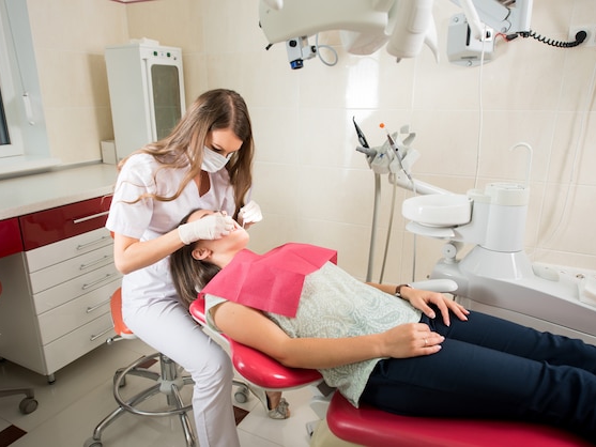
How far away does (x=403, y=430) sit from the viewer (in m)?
0.94

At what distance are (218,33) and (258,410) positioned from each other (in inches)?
76.4

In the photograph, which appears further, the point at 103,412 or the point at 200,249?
the point at 103,412

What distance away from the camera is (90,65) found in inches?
96.9

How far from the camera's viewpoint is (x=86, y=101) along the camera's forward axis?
2.46 meters

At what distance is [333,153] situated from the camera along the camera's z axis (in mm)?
2243

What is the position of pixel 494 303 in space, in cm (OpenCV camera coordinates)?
(63, 26, 137)

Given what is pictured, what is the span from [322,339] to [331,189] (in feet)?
4.43

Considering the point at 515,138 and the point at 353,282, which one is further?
the point at 515,138

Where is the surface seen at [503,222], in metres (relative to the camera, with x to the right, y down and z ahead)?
(0.64, 0.00, 1.33)

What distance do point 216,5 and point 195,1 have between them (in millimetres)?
150

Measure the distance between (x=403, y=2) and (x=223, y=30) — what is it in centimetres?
172

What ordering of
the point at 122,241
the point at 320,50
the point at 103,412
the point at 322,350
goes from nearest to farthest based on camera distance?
the point at 322,350 → the point at 122,241 → the point at 103,412 → the point at 320,50

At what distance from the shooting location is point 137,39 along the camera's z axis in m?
2.63

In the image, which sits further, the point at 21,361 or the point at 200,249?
the point at 21,361

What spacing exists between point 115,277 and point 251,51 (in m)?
1.38

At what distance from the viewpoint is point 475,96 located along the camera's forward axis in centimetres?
188

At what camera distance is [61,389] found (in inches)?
75.7

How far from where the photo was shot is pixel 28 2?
6.99ft

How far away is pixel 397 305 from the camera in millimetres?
1244

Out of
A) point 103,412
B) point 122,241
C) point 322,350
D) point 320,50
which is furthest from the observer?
point 320,50

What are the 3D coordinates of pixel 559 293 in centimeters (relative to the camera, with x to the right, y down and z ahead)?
(78, 21, 129)

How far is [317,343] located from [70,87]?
7.09ft
